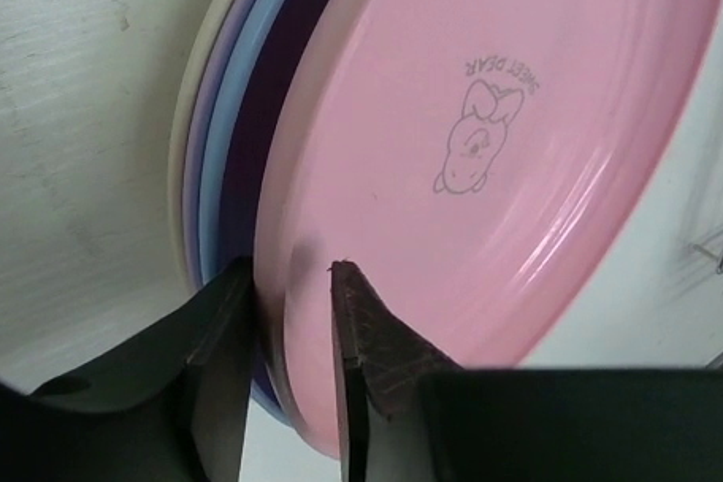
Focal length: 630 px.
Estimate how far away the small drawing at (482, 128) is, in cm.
21.0
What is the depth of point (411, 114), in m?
0.187
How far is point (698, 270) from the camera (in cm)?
47.9
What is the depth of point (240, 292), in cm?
12.1
